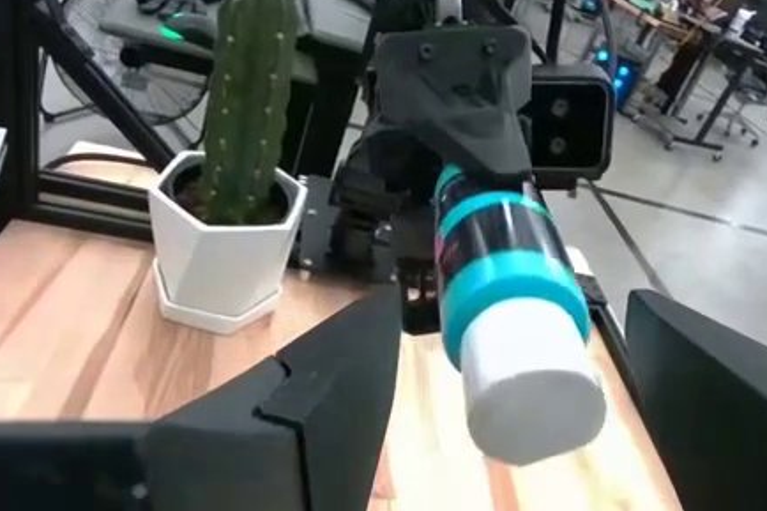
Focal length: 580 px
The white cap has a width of 1 inch.
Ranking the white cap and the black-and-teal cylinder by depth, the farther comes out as the black-and-teal cylinder.
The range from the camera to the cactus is 19 inches.
